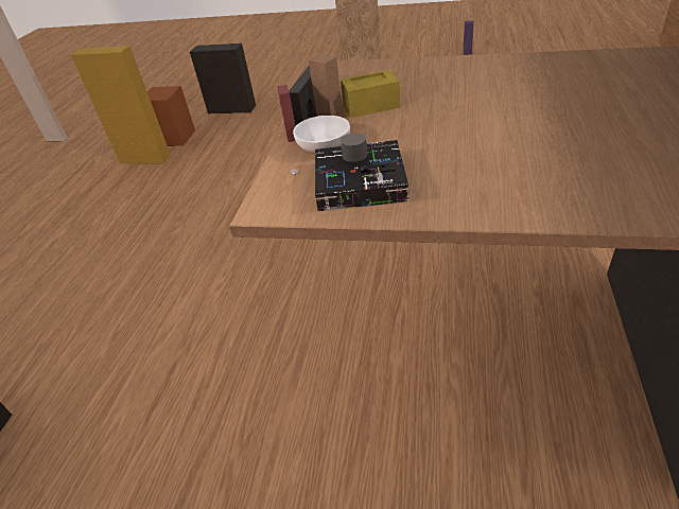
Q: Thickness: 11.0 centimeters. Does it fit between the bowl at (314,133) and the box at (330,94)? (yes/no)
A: no
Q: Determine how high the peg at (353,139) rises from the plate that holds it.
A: 3.7 centimeters
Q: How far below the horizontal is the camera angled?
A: 41 degrees
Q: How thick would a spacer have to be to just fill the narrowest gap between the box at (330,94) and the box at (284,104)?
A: 9.1 centimeters
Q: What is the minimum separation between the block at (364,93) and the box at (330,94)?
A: 1.1 centimeters
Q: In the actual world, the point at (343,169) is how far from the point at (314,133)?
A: 22.3 centimeters
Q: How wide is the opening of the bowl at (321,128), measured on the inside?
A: 12.1 centimeters
